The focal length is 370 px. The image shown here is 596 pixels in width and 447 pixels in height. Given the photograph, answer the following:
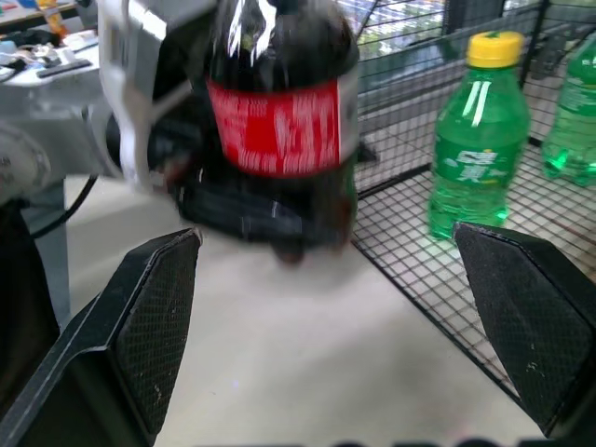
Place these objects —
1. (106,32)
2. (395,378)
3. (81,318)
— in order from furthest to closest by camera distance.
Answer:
1. (395,378)
2. (106,32)
3. (81,318)

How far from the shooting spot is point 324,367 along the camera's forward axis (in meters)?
0.240

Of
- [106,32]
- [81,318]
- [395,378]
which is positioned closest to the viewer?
[81,318]

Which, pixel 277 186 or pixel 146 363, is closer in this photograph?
pixel 146 363

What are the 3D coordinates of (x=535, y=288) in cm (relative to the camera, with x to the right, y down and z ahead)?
(4.6, 1.3, 6.9)

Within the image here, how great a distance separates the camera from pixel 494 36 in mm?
218

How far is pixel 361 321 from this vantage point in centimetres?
26.5

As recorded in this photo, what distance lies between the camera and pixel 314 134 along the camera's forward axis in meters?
0.151

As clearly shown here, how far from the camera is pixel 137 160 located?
0.586 ft

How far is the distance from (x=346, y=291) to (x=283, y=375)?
0.272 feet

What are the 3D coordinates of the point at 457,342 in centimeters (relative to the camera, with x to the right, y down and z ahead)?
(10.9, 7.9, 24.1)

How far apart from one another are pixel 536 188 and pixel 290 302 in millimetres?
266

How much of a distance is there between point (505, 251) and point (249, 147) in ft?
0.351

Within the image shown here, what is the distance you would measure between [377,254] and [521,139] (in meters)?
0.135

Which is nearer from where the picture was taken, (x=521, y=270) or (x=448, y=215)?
(x=521, y=270)

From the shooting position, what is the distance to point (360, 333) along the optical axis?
25.7 centimetres

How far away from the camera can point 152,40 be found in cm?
13.1

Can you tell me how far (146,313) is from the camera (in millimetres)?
68

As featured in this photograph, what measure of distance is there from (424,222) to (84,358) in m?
0.321

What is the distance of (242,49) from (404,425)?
0.209 m

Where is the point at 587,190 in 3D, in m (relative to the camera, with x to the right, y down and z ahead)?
(0.277, -0.030, 0.342)

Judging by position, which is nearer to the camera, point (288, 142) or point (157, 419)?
point (157, 419)

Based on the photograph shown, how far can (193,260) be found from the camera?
9.9 centimetres
